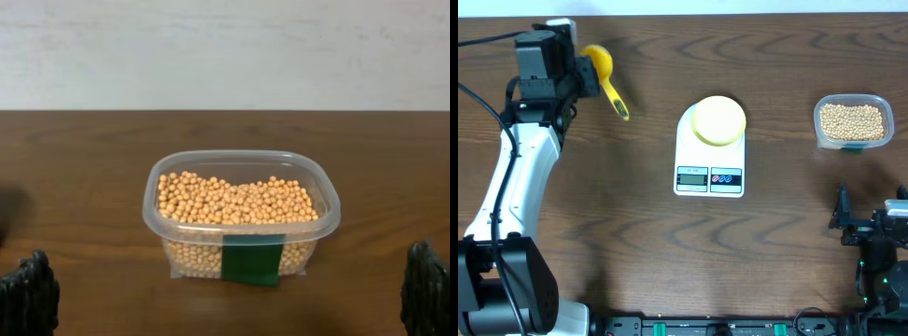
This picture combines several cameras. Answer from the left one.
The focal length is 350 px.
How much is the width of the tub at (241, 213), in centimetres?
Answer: Roughly 14.9 cm.
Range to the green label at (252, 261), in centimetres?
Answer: Roughly 27.2 cm.
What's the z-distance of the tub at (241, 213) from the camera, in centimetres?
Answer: Roughly 29.5 cm.
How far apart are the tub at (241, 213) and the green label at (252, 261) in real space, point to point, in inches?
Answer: Roughly 1.6 in.
